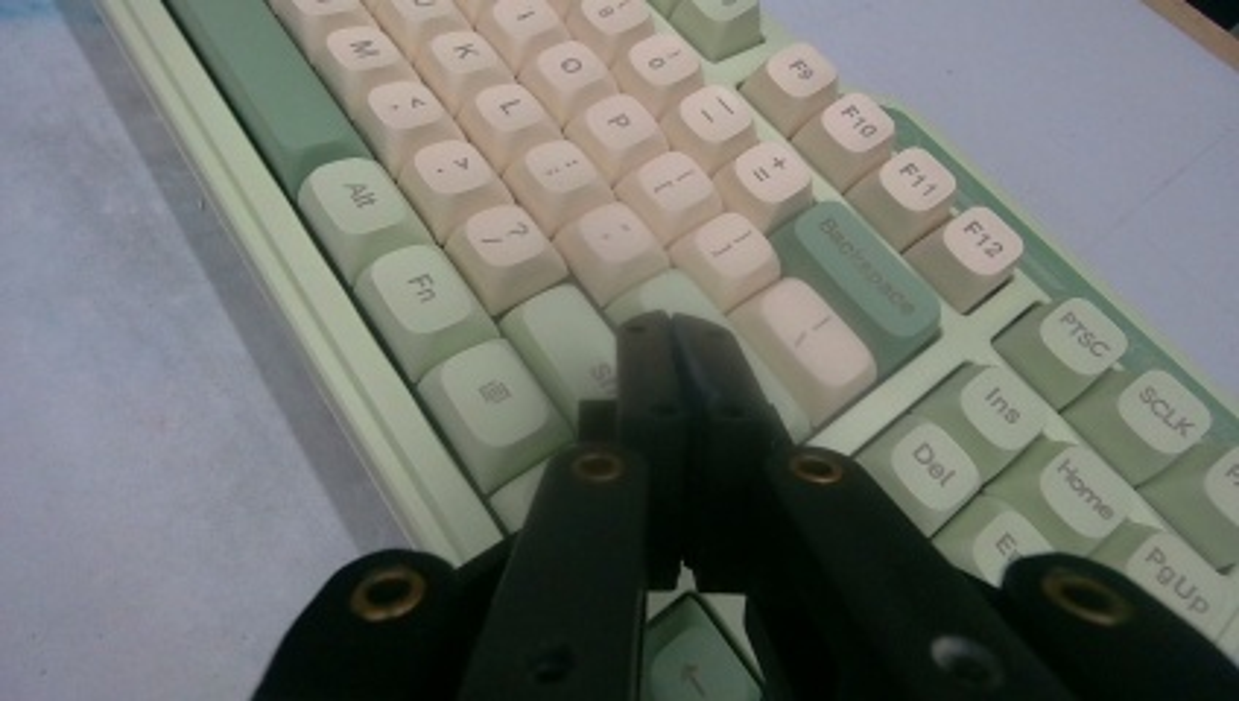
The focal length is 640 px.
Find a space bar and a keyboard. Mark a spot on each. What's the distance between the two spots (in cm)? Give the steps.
Space bar: at (299, 127), depth ≈ 12.3 cm
Keyboard: at (504, 173), depth ≈ 13.1 cm
Gap in the image plane ≈ 3.9 cm
Depth gap = 13.1 − 12.3 = 0.8 cm
Straight-line distance = √(gap in the image plane² + depth gap²) = √(3.9² + 0.8²) = 4.0 cm
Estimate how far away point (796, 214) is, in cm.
13.5
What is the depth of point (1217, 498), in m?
0.11
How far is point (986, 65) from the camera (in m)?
0.24
